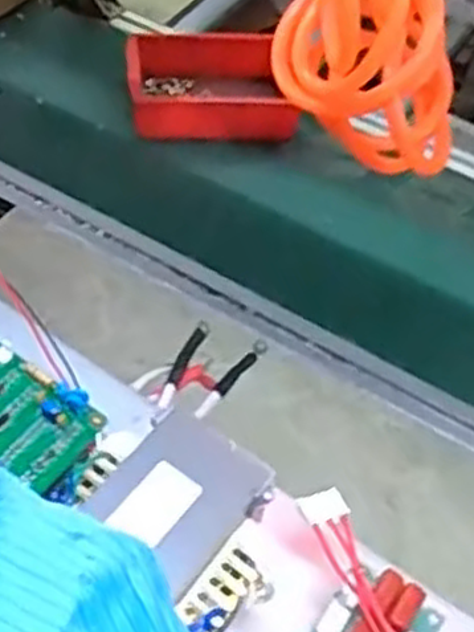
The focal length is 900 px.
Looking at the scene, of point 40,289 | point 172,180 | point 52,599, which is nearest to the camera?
point 52,599

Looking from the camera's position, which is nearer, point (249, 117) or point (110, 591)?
point (110, 591)

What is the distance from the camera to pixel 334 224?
3.189ft

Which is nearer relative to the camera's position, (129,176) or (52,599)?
(52,599)

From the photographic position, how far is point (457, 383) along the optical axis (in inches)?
34.77

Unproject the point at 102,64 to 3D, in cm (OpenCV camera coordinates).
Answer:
(-15.4, -28.9, 100.7)

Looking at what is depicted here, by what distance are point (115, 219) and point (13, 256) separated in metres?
0.12

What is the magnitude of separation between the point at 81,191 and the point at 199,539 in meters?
0.64

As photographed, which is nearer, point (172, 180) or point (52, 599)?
point (52, 599)

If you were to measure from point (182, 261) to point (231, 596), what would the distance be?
54.9 centimetres

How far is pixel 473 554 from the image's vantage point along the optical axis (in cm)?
73.6

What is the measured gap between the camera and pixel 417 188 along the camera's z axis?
3.224 feet

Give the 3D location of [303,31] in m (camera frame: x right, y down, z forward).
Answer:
(0.035, -0.152, 0.478)

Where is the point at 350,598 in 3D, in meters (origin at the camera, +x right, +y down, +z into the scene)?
(0.049, 0.124, 0.414)

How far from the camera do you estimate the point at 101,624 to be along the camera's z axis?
263 mm

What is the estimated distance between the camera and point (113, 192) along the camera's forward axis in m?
0.94

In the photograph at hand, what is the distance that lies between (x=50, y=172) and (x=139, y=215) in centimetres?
11.7

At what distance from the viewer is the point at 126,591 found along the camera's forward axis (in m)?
0.28

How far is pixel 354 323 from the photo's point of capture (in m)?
0.89

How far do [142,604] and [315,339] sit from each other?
58.8 centimetres

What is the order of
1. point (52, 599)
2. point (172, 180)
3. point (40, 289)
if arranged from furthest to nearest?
point (172, 180)
point (40, 289)
point (52, 599)

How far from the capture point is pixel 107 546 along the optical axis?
0.28 meters

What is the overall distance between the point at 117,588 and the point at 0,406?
0.20 meters
